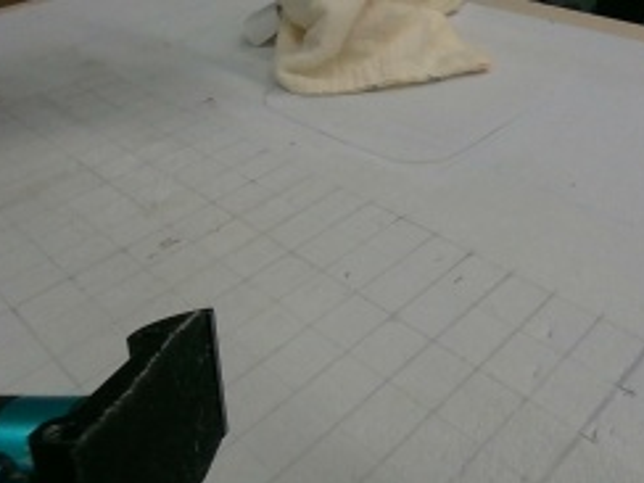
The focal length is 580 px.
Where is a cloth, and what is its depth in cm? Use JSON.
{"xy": [354, 46], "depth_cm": 36.3}
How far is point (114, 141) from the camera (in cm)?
32.1
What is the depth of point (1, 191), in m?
0.288
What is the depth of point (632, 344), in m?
0.198
